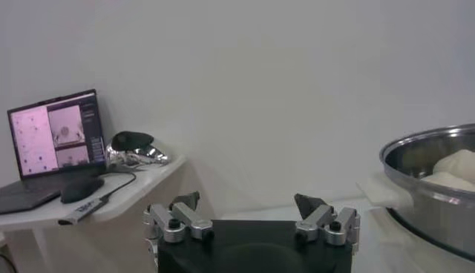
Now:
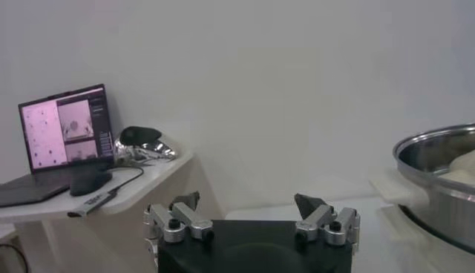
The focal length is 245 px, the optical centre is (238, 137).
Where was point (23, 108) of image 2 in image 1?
[12, 114]
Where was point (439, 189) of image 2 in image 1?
[422, 192]
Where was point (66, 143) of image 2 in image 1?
[57, 149]
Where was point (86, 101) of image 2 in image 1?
[77, 106]
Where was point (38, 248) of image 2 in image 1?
[28, 256]
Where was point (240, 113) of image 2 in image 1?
[232, 117]
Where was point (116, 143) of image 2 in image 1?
[108, 148]
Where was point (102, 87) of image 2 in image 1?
[94, 92]
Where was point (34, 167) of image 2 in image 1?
[24, 174]
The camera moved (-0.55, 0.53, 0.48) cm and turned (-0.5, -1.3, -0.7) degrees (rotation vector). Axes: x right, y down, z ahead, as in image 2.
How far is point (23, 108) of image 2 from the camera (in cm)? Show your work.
Match in image 1: (12, 114)
Lens distortion: small
Corrected for the turn = (12, 114) rotated by (0.5, 1.3, 0.7) degrees = (22, 110)
Shift in y = 110 - 108 = 2 px, too small to triangulate
Depth by eye ≈ 81.1 cm
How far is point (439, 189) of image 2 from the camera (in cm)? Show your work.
Match in image 1: (422, 192)
Lens distortion: small
Corrected for the turn = (422, 192) rotated by (0.5, 1.3, 0.7) degrees = (430, 193)
Shift in x = 430 - 439 = -9 px, too small to triangulate
Depth by eye ≈ 25.8 cm
